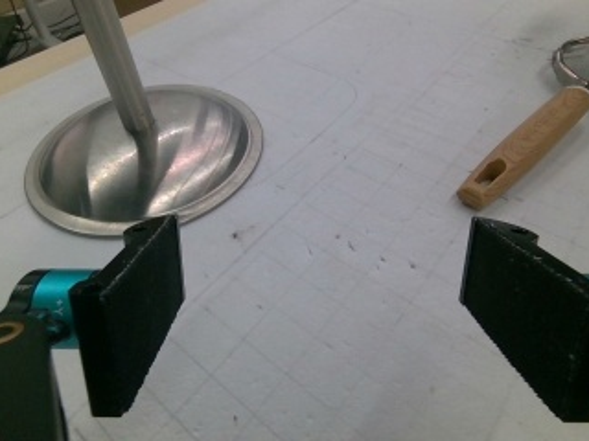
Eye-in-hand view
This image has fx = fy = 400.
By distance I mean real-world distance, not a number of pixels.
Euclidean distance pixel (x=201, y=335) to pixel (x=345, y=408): 6.6 cm
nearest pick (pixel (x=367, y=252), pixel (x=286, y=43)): pixel (x=367, y=252)
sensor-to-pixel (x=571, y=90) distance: 25.3 cm
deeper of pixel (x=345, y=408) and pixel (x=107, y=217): pixel (x=107, y=217)
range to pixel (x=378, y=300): 18.2 cm
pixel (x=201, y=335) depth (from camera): 17.2 cm
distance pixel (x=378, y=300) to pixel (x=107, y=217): 14.7 cm
